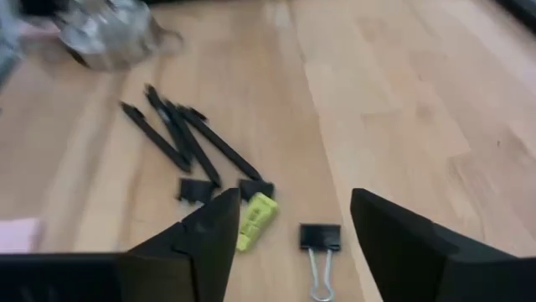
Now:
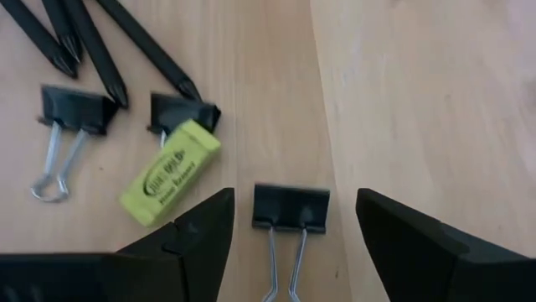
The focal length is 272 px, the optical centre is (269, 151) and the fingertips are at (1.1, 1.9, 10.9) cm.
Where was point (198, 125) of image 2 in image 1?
[263, 194]
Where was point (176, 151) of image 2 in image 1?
[254, 209]
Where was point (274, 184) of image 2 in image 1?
[309, 223]
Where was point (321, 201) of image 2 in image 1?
[335, 230]
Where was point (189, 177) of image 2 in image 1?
[262, 222]
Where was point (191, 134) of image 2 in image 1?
[262, 199]
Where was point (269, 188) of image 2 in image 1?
[306, 225]
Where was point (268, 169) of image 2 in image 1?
[305, 217]
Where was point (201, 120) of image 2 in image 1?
[265, 192]
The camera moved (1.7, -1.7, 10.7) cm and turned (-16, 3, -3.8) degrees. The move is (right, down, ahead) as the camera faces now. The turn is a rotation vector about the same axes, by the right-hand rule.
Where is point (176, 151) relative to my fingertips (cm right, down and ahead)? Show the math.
Match in image 1: (254, 209)
Lens distortion: small
Without the rotation = (254, 209) rotated by (16, -3, 3.8) degrees = (239, 131)
Shift in x = 239 - 176 = 63 px
Pixels from centre = 239 - 269 = -30 px
Depth = (focal length × move right - pixels from centre × move ahead) / shift = (272 × 1.7 - (-30) × 10.7) / 63 = (462.4 - (-321)) / 63 = 783.4 / 63 = 12.4 cm
Right of the camera = (x - centre x) × depth / focal length = (176 - 269) × 12.4 / 272 = -4.2 cm
Down from the camera = (y - centre y) × depth / focal length = (151 - 151) × 12.4 / 272 = 0.0 cm
Offset = (right, down, depth) - fingertips = (-4.2, 0.0, 12.4) - (1.1, 1.9, 10.9) = (-5.3, -1.9, 1.5) cm
Would the fingertips close on that exact spot? no
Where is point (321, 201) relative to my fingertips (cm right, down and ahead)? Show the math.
Match in image 1: (335, 230)
Lens distortion: small
Without the rotation = (335, 230) rotated by (16, -3, 3.8) degrees = (315, 155)
Shift in y = 155 - 201 = -46 px
Pixels from centre = 155 - 151 = 4 px
Depth = (focal length × move down - pixels from centre × move ahead) / shift = (272 × (-1.7) - 4 × 10.7) / (-46) = (-462.4 - 42.8) / (-46) = -505.2 / (-46) = 11.0 cm
Right of the camera = (x - centre x) × depth / focal length = (321 - 269) × 11.0 / 272 = 2.1 cm
Down from the camera = (y - centre y) × depth / focal length = (201 - 151) × 11.0 / 272 = 2.0 cm
Offset = (right, down, depth) - fingertips = (2.1, 2.0, 11.0) - (1.1, 1.9, 10.9) = (1.0, 0.1, 0.1) cm
Would the fingertips close on that exact spot? yes
